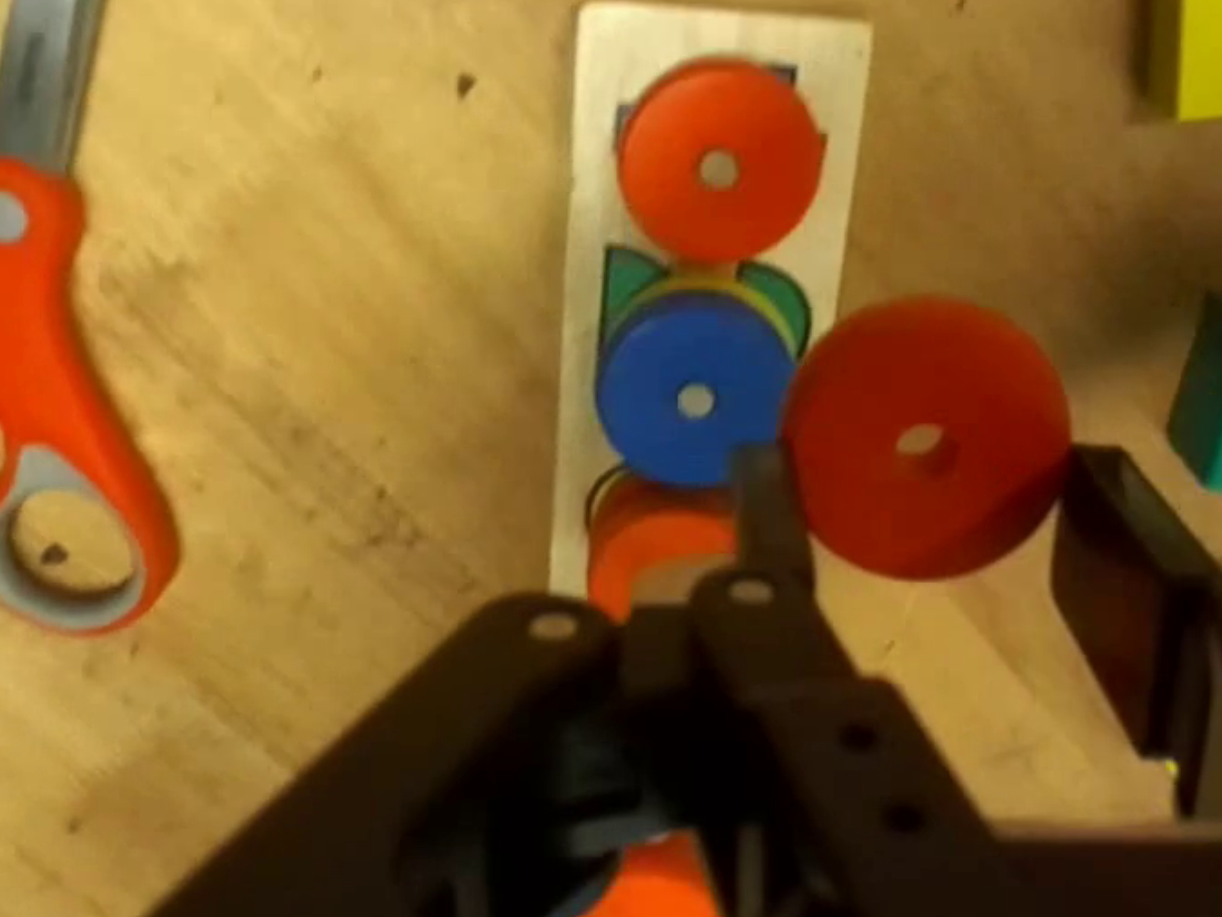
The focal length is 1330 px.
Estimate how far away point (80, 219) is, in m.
0.261
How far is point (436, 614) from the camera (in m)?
0.298
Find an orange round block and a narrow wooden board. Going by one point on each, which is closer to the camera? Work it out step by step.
Orange round block: pixel (861, 395), depth: about 16.2 cm
Narrow wooden board: pixel (617, 37), depth: about 24.2 cm
Compare the depths: 16.2 < 24.2
Closer to the camera: orange round block
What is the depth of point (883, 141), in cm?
25.6
